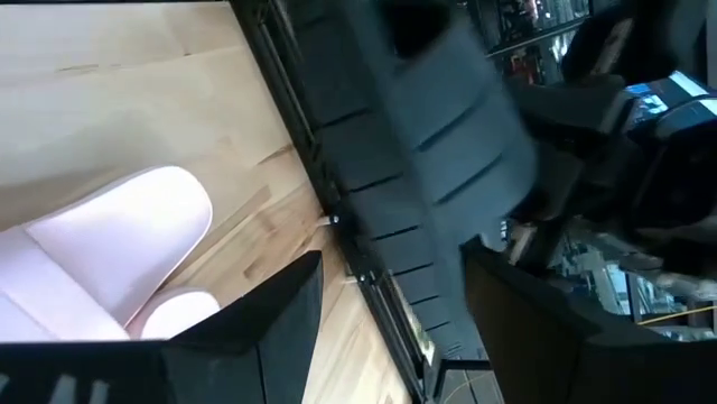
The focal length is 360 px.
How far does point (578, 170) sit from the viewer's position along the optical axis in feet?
0.535

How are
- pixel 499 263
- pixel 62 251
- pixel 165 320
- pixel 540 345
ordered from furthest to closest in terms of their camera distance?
pixel 165 320, pixel 62 251, pixel 499 263, pixel 540 345

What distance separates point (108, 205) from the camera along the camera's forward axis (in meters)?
0.250

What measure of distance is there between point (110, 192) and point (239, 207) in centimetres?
14.9

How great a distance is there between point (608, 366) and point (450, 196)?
7.5 cm

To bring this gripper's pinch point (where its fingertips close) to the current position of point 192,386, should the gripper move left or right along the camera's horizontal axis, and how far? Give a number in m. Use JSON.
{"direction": "left", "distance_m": 0.030}

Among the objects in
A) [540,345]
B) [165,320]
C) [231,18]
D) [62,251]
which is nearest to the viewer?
[540,345]

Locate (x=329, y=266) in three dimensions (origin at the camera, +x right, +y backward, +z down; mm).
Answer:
(-53, -534, 93)

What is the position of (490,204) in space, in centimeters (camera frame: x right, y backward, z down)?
(4.4, -12.9, 0.1)

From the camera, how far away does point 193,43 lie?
381mm

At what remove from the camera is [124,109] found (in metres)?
0.303

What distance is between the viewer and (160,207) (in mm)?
280

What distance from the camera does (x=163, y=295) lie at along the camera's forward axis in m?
0.279

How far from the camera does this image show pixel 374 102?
0.335 feet

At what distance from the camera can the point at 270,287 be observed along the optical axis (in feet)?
0.259

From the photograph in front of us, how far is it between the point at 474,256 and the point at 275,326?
0.058 m

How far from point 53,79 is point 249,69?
0.728 feet

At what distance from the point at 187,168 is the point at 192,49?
0.131 metres

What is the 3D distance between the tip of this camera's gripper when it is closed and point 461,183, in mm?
35

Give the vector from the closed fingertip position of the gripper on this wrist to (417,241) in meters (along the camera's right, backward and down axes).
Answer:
(0.008, -0.022, -0.005)

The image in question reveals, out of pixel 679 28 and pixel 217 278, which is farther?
pixel 217 278

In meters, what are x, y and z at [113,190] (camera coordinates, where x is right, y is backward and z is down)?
(-0.180, -0.257, -0.009)

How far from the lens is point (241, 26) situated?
453 millimetres

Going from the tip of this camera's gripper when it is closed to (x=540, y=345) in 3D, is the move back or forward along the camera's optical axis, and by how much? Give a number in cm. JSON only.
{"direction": "back", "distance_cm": 4.0}

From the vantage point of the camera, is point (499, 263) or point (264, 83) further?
point (264, 83)

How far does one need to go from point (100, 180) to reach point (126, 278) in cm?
8.3

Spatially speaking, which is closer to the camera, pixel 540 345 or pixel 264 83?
pixel 540 345
